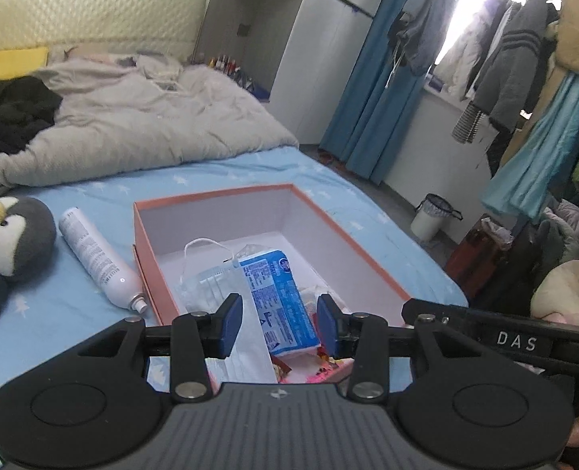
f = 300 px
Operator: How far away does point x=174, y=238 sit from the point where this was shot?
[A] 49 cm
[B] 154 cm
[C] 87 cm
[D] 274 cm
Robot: A
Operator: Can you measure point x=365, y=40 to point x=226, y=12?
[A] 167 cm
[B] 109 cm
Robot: B
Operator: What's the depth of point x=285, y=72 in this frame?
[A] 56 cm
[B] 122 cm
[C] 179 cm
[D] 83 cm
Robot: C
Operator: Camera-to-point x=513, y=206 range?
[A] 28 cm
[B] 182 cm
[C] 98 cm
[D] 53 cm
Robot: C
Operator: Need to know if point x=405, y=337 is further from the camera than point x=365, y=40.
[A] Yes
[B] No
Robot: B
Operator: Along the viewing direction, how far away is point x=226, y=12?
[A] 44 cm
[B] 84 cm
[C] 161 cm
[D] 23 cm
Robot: C
